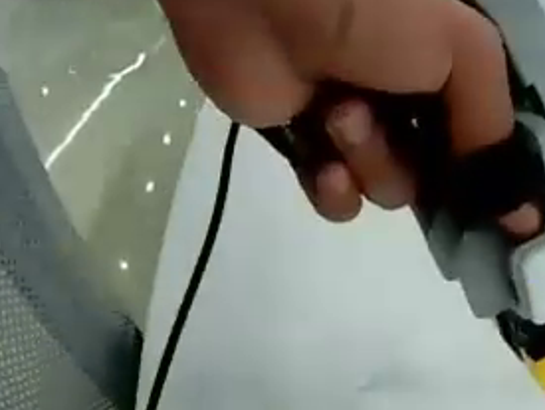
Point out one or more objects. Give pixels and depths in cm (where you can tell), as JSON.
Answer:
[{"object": "black cable", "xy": [181, 319]}, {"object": "table", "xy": [318, 319], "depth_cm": 26.3}]

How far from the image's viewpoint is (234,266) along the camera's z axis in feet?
0.939

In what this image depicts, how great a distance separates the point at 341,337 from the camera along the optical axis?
0.256 metres

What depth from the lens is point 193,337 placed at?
0.231 m

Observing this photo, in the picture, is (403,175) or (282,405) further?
(282,405)

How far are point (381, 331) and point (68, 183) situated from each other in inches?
61.01

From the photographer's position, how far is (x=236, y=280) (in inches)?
10.87

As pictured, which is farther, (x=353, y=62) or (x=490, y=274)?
(x=490, y=274)

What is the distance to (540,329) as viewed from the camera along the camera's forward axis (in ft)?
0.417

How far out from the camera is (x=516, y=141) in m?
0.115

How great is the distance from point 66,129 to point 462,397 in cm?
201.2

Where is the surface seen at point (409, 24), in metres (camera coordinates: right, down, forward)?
(0.033, -0.049, 0.099)

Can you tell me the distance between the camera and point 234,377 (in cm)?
21.6

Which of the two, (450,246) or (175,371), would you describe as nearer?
(450,246)

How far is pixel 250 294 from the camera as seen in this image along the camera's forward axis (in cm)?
26.9

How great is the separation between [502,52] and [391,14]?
1.51 inches

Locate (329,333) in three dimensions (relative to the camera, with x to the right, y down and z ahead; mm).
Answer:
(36, 82, 256)

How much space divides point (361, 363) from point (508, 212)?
0.158 m
